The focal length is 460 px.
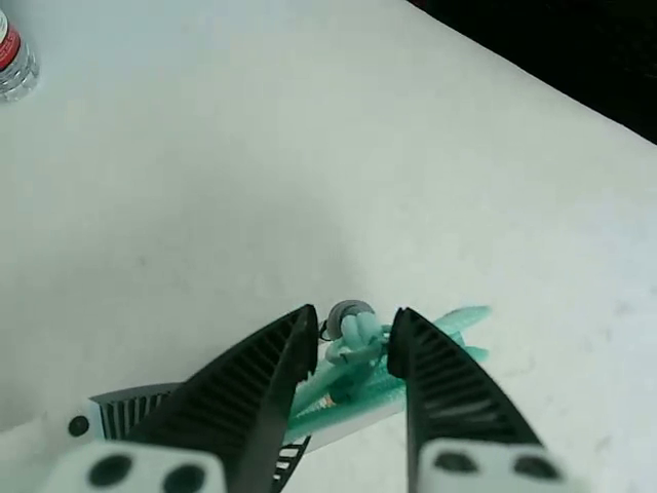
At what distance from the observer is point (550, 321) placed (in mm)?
350

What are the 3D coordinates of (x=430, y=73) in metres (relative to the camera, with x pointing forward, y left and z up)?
(0.401, -0.079, 0.150)

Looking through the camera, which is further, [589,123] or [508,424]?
[589,123]

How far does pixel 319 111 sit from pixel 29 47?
249 millimetres

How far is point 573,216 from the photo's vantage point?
37.4 centimetres

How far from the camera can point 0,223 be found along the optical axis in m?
0.347

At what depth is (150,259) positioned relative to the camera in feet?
1.134

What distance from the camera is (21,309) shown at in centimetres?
33.2

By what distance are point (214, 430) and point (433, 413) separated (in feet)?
0.137

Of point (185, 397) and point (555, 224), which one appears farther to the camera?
point (555, 224)

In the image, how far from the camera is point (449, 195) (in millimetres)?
373

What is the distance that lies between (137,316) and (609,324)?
1.149 ft

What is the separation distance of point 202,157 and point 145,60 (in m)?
0.103

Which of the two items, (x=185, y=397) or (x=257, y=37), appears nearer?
(x=185, y=397)

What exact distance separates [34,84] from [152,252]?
0.581ft

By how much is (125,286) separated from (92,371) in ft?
0.203

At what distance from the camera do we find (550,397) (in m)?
0.334

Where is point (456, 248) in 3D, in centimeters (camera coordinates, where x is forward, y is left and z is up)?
(36.2, -9.1, -0.1)

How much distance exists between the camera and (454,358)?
10.9 centimetres

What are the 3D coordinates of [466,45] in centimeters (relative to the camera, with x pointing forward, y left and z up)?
(41.0, -11.2, 17.7)

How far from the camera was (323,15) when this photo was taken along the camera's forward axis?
41.1 cm
